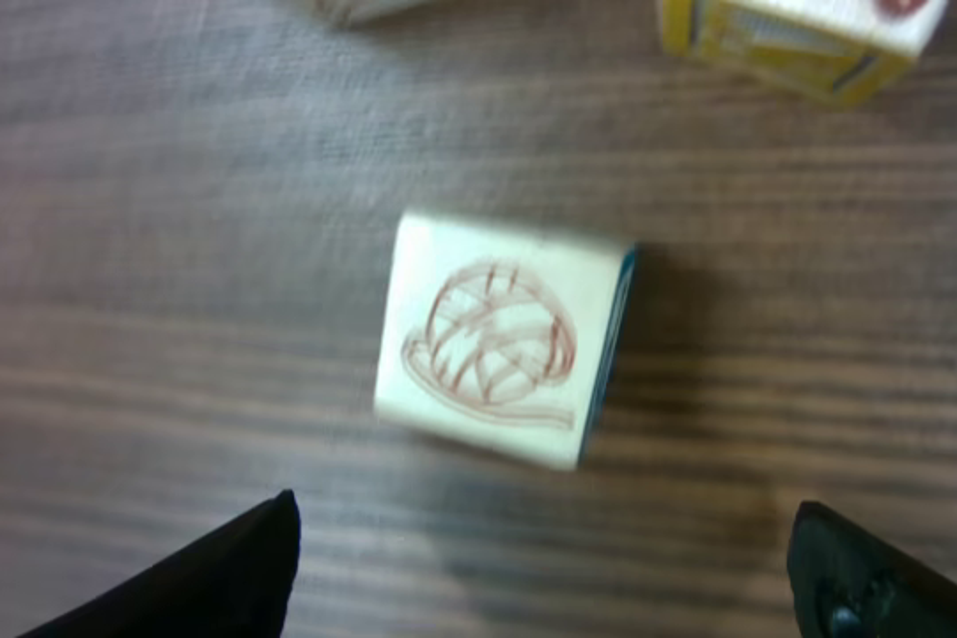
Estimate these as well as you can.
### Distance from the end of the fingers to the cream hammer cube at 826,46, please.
Something like 7.9 cm.

